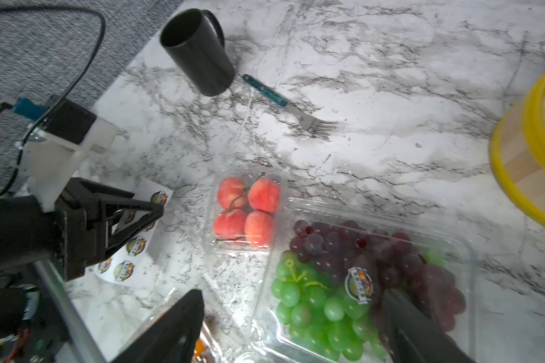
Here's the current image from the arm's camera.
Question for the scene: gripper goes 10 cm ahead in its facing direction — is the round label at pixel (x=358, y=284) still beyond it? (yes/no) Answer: no
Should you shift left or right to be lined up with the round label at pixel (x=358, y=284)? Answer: right
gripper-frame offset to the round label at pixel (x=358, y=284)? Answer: right by 5.1 cm, down by 5.6 cm, forward by 5.6 cm
